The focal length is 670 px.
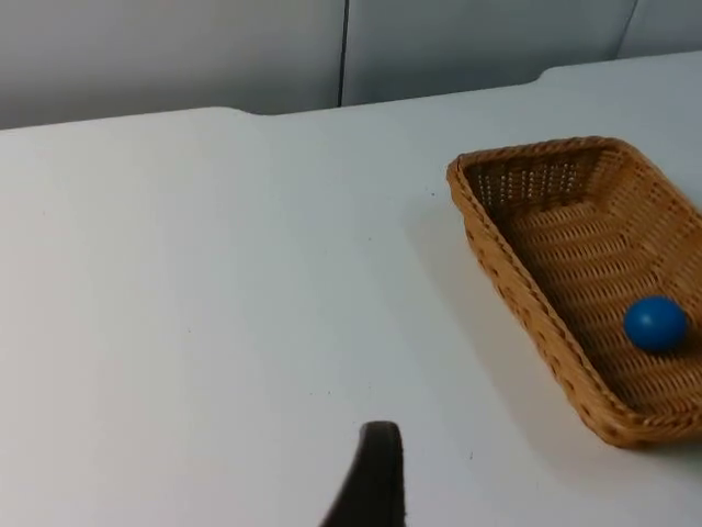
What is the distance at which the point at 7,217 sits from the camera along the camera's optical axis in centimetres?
60.5

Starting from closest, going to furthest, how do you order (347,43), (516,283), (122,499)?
(122,499) < (516,283) < (347,43)

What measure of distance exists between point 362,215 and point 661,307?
0.891 feet

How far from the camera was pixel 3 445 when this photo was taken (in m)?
0.450

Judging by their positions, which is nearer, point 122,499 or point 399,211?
point 122,499

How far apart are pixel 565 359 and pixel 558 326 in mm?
23

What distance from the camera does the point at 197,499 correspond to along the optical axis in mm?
433

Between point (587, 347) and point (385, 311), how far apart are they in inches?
6.43

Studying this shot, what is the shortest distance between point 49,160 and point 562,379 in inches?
20.43

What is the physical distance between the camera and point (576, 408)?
1.629 feet

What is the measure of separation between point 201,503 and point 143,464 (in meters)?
0.049

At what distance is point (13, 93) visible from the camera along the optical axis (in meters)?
0.719

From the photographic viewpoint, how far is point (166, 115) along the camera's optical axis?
73.8 cm

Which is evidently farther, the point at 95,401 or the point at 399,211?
the point at 399,211

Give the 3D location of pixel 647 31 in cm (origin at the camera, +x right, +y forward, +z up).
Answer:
(39.7, 92.1, 33.1)

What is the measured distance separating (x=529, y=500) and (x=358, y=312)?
195 millimetres

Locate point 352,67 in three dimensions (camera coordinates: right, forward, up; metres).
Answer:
(-0.003, 0.819, 0.252)

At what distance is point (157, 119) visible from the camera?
2.400 feet

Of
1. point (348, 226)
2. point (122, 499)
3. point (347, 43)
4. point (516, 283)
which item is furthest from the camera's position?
point (347, 43)

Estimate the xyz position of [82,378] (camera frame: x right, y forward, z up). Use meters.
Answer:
(-0.197, 0.491, -0.074)

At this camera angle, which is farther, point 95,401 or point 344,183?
point 344,183

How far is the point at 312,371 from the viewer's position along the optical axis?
510 millimetres

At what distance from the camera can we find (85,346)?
20.12 inches
